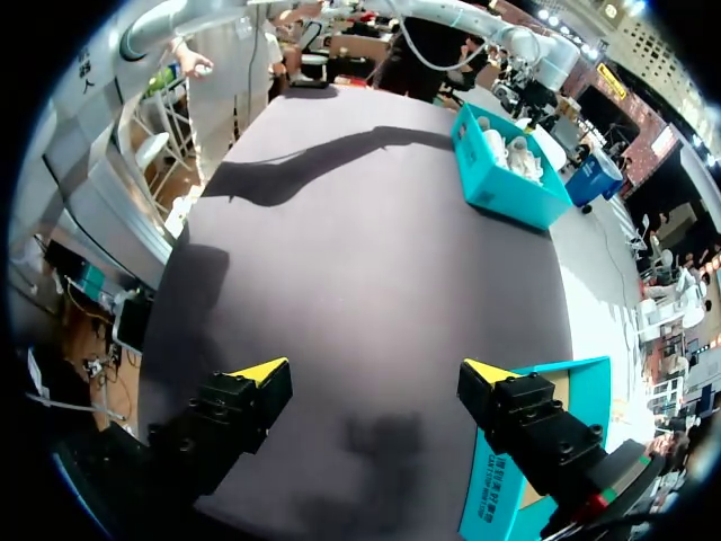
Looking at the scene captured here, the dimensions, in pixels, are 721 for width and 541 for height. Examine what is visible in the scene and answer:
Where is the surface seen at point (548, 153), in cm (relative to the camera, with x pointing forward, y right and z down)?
(104.5, 107.0, -76.9)

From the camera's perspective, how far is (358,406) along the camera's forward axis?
0.330 metres

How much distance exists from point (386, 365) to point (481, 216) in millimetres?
428

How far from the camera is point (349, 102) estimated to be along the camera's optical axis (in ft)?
2.225

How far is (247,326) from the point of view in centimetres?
34.3

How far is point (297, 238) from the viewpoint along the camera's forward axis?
0.425 metres

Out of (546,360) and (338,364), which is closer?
(338,364)

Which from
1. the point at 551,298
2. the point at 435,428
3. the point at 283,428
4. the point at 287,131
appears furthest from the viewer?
the point at 287,131

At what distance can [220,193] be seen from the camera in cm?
43.1

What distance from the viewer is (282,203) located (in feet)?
1.473

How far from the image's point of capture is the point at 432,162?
0.597m

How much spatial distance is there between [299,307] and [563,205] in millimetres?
693

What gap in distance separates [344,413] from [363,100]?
0.935 meters

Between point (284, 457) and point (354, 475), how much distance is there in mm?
114

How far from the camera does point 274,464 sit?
26.0cm

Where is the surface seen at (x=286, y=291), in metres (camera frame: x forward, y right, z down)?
(0.381, -0.152, 0.024)

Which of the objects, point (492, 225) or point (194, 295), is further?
point (492, 225)

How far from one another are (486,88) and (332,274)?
227.58 inches

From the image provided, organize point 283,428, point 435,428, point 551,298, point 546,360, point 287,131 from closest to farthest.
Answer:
point 283,428, point 435,428, point 546,360, point 551,298, point 287,131

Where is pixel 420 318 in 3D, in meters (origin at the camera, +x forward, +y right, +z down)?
(0.409, 0.078, 0.073)

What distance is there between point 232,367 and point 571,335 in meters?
0.775

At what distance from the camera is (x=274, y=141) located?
52.7cm

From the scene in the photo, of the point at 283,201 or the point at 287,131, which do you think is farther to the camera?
the point at 287,131
